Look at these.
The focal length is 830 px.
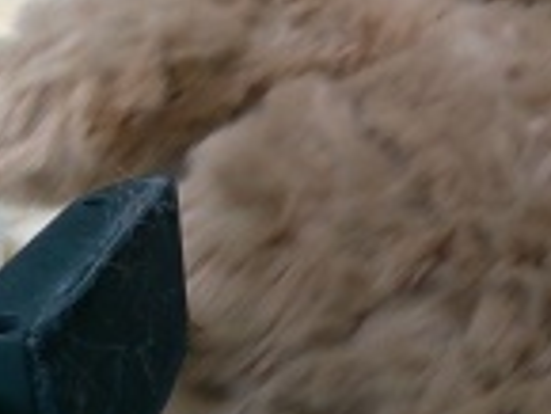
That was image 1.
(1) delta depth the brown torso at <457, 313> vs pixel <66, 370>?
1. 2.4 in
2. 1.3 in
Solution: 2
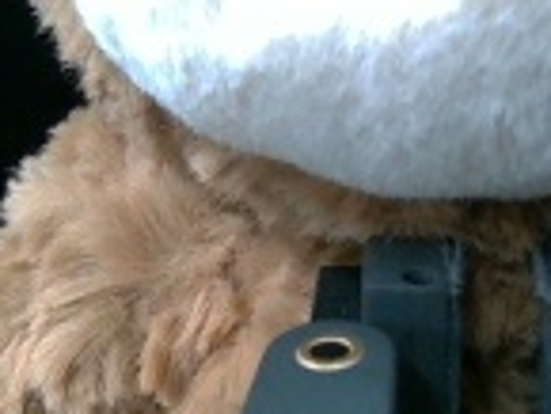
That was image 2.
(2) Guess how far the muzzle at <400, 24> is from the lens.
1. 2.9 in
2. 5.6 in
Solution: 1
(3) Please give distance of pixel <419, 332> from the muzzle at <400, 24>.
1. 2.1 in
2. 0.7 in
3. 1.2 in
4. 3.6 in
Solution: 3
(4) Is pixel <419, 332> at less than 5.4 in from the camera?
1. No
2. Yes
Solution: 2
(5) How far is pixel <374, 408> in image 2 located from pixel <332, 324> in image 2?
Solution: 0.5 in
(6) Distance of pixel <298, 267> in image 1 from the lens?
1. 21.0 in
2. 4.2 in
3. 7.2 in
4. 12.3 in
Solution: 2
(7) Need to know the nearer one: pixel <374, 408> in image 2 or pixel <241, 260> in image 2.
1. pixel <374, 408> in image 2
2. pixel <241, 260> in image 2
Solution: 1
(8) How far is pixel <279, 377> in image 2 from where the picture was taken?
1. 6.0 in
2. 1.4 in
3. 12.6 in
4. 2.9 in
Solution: 4
